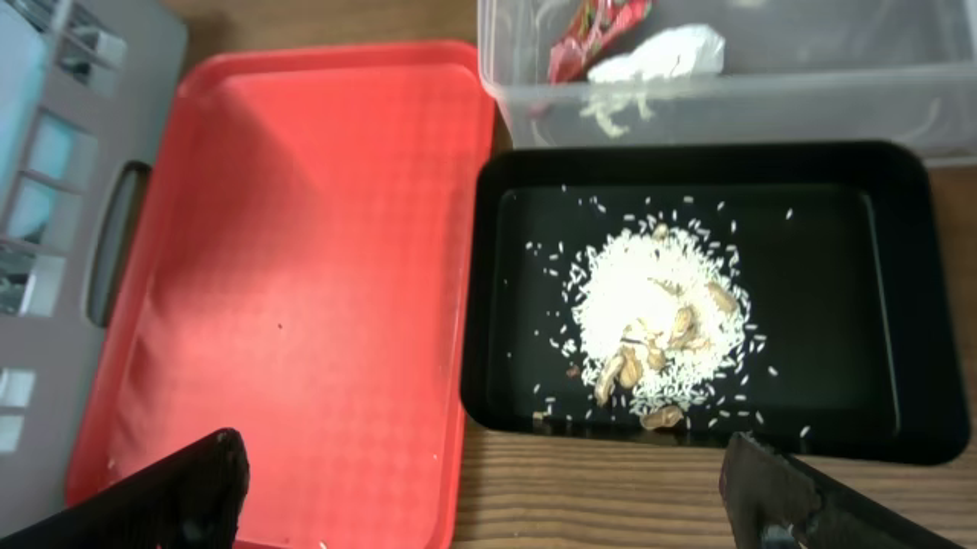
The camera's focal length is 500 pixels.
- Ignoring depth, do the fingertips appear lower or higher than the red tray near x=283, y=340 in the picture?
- Lower.
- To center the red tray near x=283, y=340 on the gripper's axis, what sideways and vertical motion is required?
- 15.5 centimetres to the left; 13.2 centimetres down.
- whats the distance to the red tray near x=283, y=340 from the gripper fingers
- 32.1 centimetres.
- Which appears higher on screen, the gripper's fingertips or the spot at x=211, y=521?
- The gripper's fingertips.
